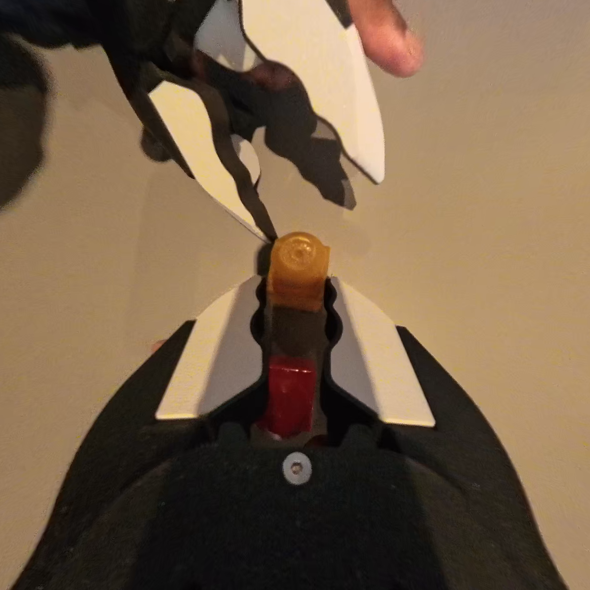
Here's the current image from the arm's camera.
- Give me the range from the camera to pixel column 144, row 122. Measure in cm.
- Close to 12.9 cm.
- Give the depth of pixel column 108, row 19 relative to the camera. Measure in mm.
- The depth is 104 mm.
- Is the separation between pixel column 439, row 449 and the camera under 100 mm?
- Yes
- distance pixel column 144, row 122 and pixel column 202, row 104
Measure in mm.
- It comes to 38 mm.
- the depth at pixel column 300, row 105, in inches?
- Approximately 7.4 in.
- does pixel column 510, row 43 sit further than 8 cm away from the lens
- Yes
